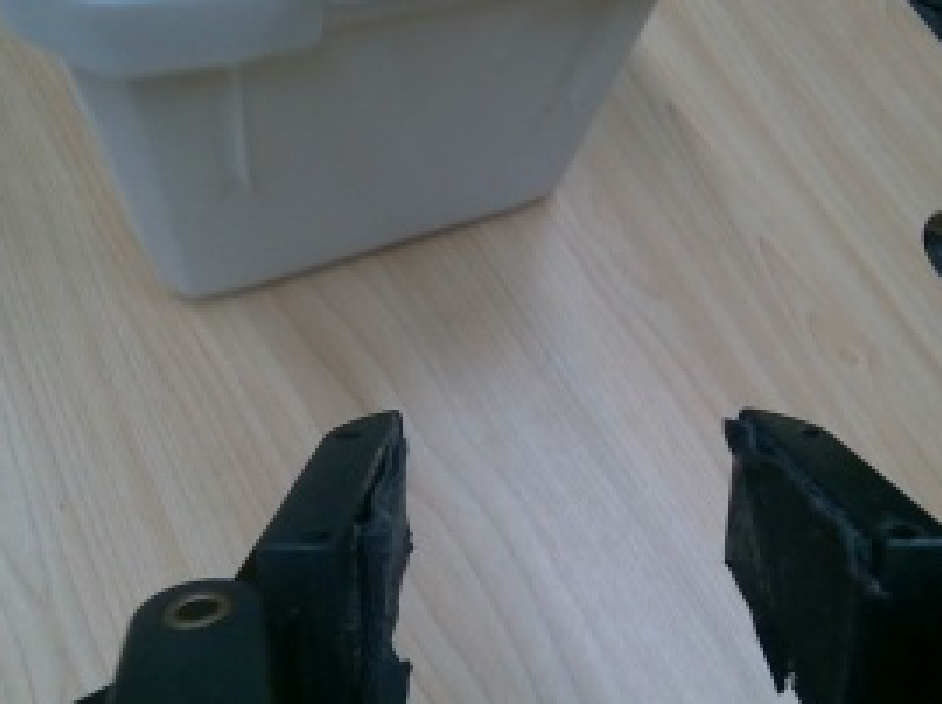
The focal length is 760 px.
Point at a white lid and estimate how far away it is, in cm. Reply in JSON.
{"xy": [120, 36], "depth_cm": 14.7}
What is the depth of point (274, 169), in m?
0.207
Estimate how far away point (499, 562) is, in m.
0.249
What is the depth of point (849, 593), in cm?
7.2
